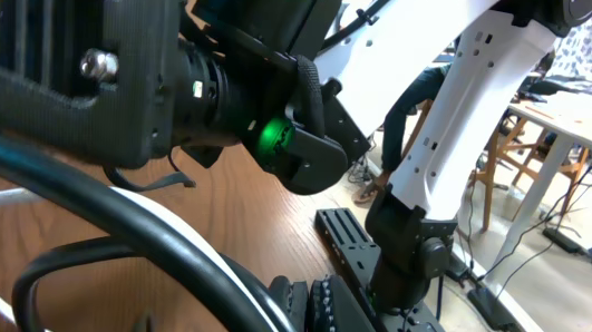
From the lens, pixel (497, 99) is about 31.2 centimetres away.
From the viewpoint of this photo, pixel (273, 12) is 18.5 centimetres away.
Of pixel (337, 235) and pixel (124, 291), the one nearer the lens is pixel (124, 291).
Measured from the camera, pixel (504, 204) is 245.4 centimetres away.
